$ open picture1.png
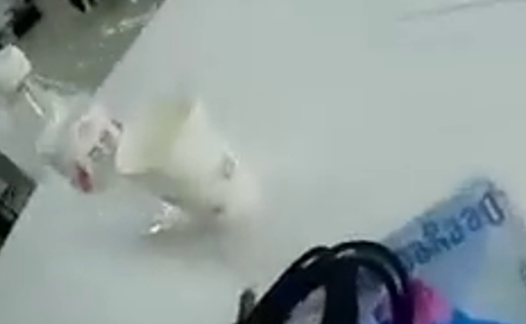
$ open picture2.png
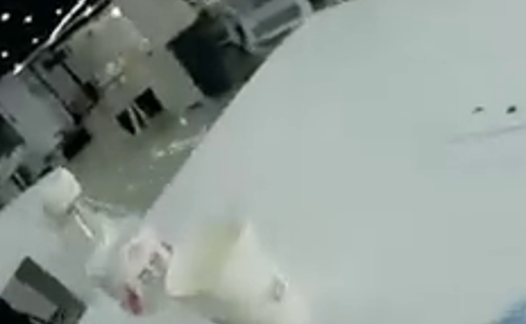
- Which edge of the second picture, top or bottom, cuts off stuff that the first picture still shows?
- Bottom.
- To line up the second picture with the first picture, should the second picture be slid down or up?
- Up.
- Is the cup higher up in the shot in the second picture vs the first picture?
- No.
